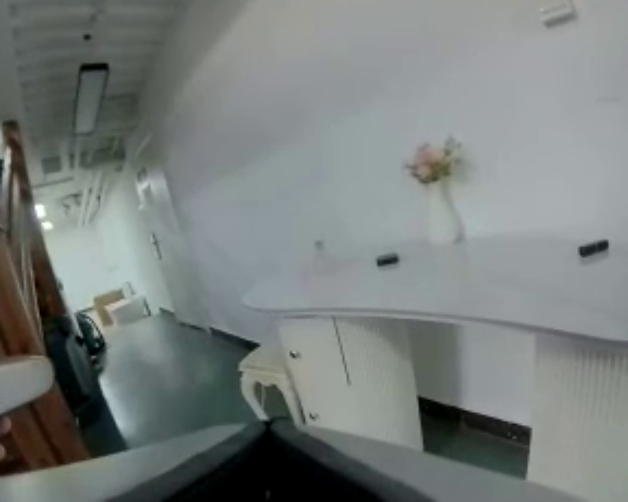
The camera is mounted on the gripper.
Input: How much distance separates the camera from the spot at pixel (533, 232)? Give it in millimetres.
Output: 858 mm.
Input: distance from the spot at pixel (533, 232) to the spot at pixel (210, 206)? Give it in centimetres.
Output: 197.3 cm.
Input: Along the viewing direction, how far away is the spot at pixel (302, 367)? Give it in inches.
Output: 35.9 in.
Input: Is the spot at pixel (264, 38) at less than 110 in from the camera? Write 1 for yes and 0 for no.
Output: 1
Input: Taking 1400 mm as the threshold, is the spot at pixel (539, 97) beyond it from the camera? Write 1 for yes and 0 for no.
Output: 0
